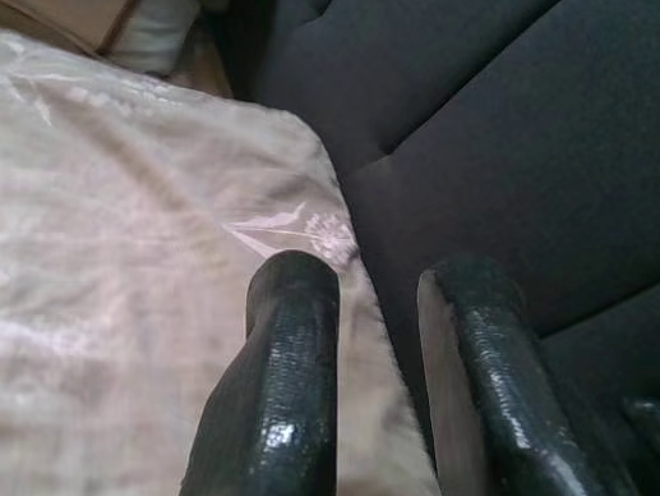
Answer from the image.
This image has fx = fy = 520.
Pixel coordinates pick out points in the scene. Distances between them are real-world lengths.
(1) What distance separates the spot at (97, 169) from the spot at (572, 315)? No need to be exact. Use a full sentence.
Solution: The Euclidean distance from the spot at (97, 169) to the spot at (572, 315) measures 39 centimetres.
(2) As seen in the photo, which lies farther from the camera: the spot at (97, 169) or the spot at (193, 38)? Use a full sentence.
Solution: Seen from the camera, of the spot at (97, 169) and the spot at (193, 38) the further one is the spot at (193, 38).
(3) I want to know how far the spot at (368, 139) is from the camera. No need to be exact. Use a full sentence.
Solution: From the viewpoint of this photo, the spot at (368, 139) is 59 centimetres away.
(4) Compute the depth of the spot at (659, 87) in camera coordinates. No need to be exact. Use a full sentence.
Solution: From the viewpoint of this photo, the spot at (659, 87) is 39 centimetres away.
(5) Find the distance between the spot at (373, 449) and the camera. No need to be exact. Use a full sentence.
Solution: The picture puts the spot at (373, 449) at a depth of 36 centimetres.
